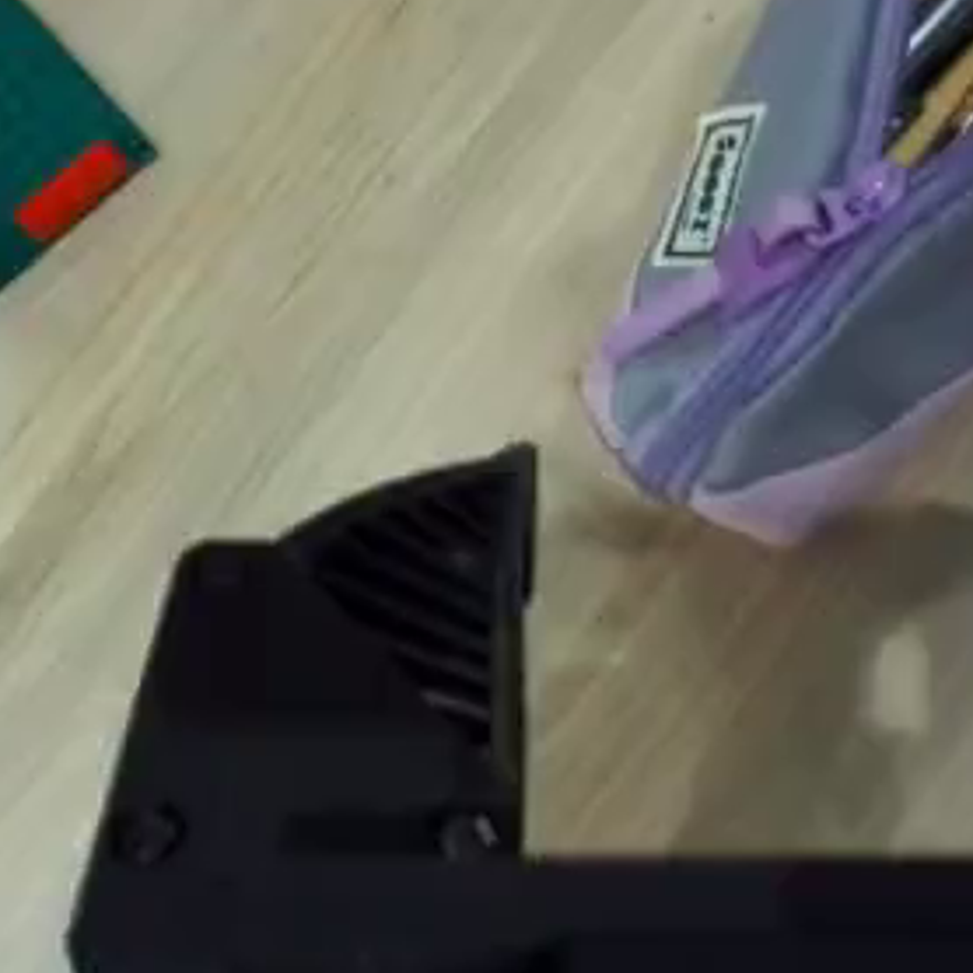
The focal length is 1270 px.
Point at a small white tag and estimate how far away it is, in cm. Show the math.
Location: (705, 201)
Edge pixels: (683, 263), (736, 108)
Size in the image = sqrt((736 - 683)^2 + (263 - 108)^2) = 164 px
True size ≈ 3.8 cm
Distance from the camera = focal length * true size / size in the image = 1270 * 3.8 / 164 = 29.4 cm
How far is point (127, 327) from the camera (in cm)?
34.8
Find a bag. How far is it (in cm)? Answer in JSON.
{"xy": [838, 295], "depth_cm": 25.4}
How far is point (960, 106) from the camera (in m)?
0.311
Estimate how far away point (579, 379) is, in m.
0.340
